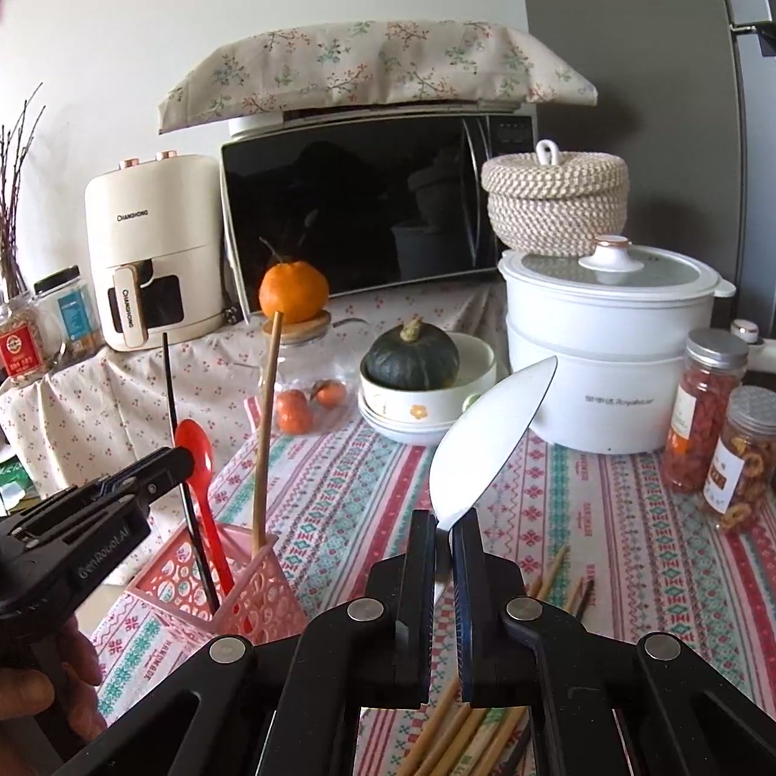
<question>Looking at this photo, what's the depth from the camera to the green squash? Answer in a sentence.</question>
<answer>The distance between the lens and the green squash is 0.459 m.</answer>
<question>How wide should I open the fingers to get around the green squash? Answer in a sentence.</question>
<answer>Measured across, the green squash comes to 0.100 m.</answer>
